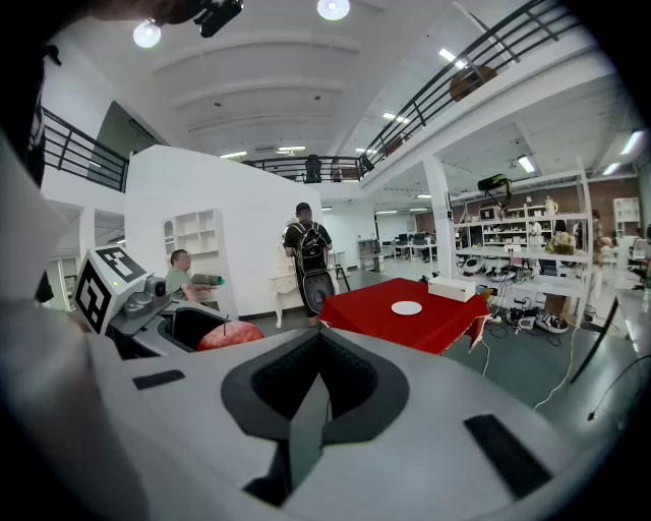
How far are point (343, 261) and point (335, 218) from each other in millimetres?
1588

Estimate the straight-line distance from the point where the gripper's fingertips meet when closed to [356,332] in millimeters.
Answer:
659

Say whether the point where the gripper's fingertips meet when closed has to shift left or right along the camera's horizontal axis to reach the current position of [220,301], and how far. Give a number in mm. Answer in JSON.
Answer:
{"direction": "left", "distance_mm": 1415}

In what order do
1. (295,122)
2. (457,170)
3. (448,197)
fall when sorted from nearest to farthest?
(448,197) < (457,170) < (295,122)

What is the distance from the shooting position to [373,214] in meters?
5.828

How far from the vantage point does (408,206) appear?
20.024ft

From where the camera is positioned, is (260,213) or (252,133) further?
(252,133)

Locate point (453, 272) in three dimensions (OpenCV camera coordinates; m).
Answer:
(2.199, 0.276, 2.145)

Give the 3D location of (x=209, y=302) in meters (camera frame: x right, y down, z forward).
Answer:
(-1.556, 0.639, 1.771)

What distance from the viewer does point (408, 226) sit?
6.563m

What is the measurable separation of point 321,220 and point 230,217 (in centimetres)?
156.9

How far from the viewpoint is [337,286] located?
2.317m

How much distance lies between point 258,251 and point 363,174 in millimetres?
4059

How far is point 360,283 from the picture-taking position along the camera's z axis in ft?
12.736

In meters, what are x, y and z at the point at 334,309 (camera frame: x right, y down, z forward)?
(0.068, 0.336, 0.927)

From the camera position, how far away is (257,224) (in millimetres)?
2401

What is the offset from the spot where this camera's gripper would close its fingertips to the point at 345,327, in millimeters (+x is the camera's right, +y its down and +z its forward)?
(127, 333, 679)

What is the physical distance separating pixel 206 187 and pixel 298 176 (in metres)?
2.929

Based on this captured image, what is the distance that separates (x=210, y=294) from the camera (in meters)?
1.722

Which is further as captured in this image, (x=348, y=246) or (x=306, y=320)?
(x=348, y=246)

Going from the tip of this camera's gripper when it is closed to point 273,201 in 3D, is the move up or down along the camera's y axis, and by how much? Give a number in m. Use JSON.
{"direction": "up", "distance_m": 0.962}

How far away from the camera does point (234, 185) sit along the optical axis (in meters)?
2.237

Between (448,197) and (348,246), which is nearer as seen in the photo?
(448,197)

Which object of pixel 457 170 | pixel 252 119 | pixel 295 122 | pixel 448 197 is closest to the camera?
pixel 448 197

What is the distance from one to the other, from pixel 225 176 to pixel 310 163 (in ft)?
9.184

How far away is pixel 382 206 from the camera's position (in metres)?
5.999

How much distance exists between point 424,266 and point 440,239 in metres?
3.424
